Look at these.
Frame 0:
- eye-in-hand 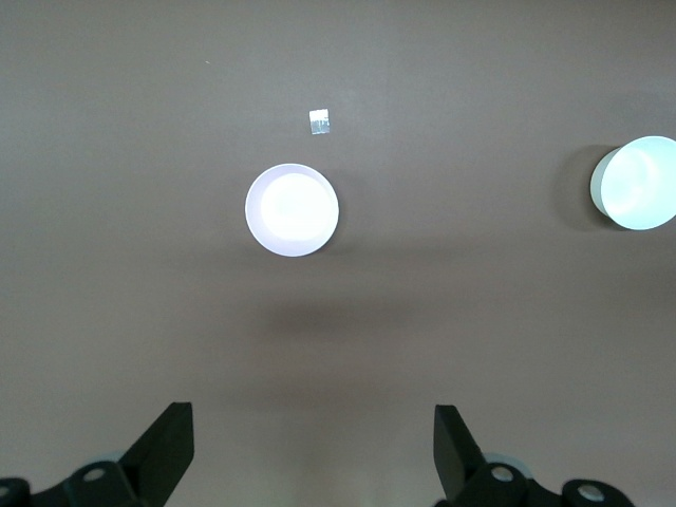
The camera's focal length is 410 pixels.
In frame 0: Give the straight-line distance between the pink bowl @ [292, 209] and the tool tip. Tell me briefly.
Distance from the fingertips to the pink bowl @ [292, 209]: 427 mm.

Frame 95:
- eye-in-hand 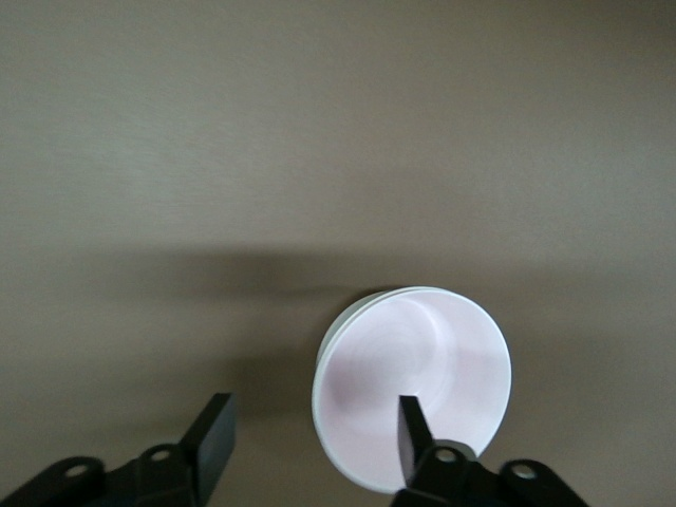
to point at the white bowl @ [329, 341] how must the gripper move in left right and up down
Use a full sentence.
The in-plane displacement between the gripper axis and the white bowl @ [329, 341] amounts to 3 mm to the right and 9 mm up.

